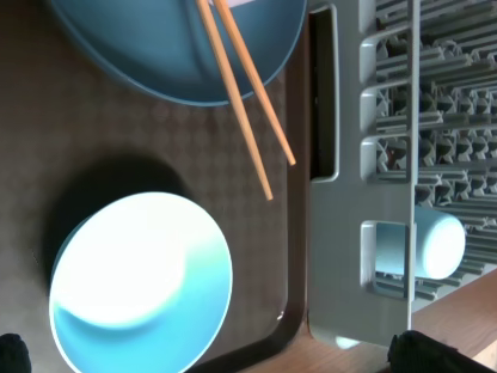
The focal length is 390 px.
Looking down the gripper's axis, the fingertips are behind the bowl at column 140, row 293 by 152 mm.
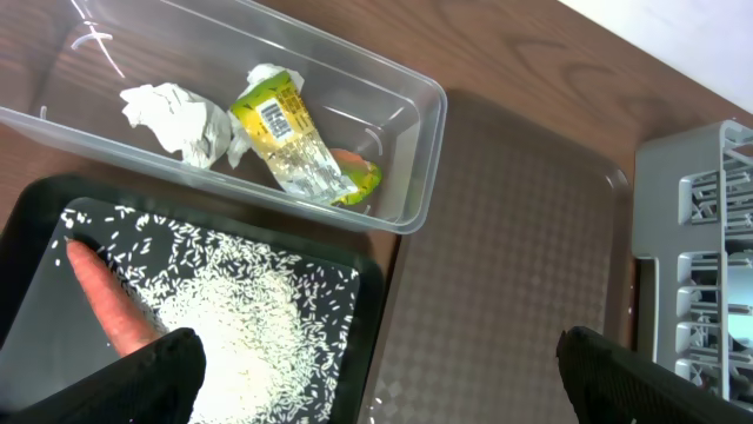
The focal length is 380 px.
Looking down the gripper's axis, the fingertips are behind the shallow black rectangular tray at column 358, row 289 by 227 mm.
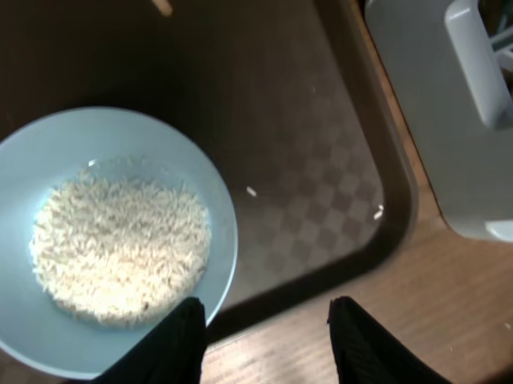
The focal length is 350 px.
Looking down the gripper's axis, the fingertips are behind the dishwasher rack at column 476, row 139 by 102 mm.
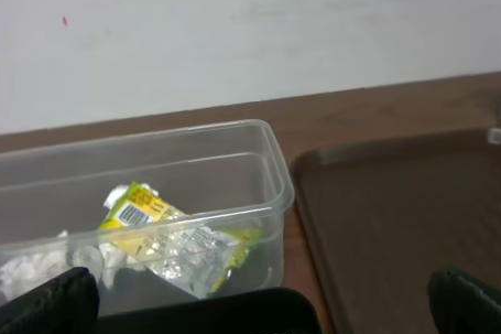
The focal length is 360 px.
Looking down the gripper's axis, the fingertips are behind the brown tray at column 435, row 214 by 220 mm.
